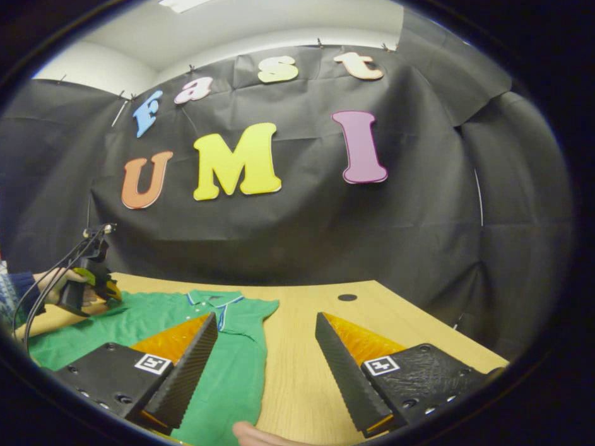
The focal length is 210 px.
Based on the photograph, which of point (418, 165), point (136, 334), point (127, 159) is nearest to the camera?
point (136, 334)

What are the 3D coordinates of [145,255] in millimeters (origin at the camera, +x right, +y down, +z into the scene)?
(-644, 159, 670)

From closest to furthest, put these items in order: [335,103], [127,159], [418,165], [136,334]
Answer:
[136,334], [418,165], [335,103], [127,159]

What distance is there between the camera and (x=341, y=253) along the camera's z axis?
0.651 m

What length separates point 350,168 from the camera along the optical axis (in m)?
0.622

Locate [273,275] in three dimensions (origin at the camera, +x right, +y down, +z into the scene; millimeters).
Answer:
(-80, 206, 672)

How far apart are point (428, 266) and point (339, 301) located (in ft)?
1.156

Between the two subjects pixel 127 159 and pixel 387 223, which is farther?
pixel 127 159

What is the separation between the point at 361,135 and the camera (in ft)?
2.016

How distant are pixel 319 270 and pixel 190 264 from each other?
47.8 cm

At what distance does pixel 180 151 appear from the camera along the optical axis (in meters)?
0.708

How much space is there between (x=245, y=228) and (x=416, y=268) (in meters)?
0.610

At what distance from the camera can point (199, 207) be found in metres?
0.679

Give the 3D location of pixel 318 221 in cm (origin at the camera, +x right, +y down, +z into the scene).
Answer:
(6.8, -0.7, 64.8)

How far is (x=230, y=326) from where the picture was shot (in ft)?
1.128

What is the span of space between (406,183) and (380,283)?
39.3 cm

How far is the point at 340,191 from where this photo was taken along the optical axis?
0.635 m

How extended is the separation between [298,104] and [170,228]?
0.760 meters

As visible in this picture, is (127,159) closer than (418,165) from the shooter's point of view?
No

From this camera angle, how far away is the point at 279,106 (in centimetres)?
68.5

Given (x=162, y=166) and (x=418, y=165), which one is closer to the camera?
(x=418, y=165)

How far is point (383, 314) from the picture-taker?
0.391 m

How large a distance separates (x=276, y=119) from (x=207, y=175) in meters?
0.364
